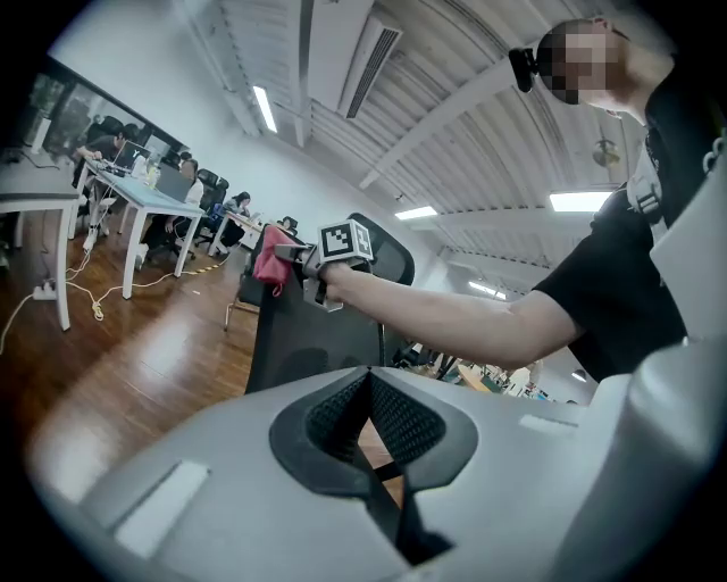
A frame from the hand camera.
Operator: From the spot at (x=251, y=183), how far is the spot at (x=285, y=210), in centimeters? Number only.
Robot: 99
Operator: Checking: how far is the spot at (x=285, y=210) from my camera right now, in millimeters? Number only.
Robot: 3336
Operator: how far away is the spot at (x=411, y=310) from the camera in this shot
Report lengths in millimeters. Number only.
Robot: 256
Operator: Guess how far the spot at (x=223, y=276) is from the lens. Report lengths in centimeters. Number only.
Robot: 196
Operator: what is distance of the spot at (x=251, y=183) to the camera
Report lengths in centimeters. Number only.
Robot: 295
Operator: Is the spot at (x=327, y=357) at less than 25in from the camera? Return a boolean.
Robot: True
